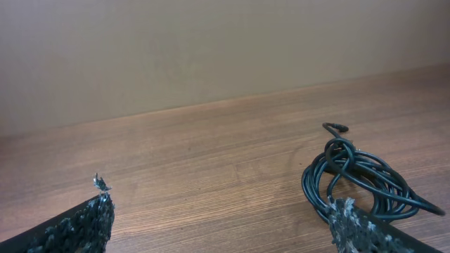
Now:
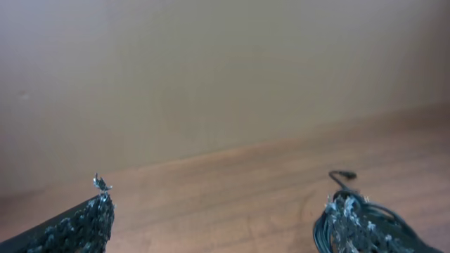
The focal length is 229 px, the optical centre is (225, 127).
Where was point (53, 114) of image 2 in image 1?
[25, 53]
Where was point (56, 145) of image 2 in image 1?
[33, 88]
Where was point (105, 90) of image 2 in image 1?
[83, 27]
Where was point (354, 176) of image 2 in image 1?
[346, 129]
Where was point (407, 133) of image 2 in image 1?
[404, 90]
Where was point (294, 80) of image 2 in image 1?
[293, 28]
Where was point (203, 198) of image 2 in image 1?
[192, 146]
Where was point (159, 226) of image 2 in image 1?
[146, 171]
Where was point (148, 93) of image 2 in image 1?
[133, 33]
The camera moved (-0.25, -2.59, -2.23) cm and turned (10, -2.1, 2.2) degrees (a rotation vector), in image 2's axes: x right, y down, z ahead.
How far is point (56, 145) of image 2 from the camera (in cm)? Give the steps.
Same point in image 1: (33, 88)
Lens distortion: small
Corrected for the turn = (33, 88) rotated by (-10, 2.1, -2.2) degrees = (48, 136)
Shift in y = 136 - 145 = -9 px, too small to triangulate
Depth ≈ 58.5 cm
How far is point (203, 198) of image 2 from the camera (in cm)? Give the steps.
Same point in image 1: (192, 146)
Lens distortion: small
Corrected for the turn = (192, 146) rotated by (-10, 2.1, -2.2) degrees = (201, 188)
Shift in y = 188 - 198 = -10 px
Pixels from centre = 188 - 127 = 61 px
Depth = (focal length * move down - pixels from centre * move ahead) / shift = (229 * (-2.59) - 61 * (-2.23)) / (-10) = (-593.11 - (-136.03)) / (-10) = -457.08 / (-10) = 45.7 cm
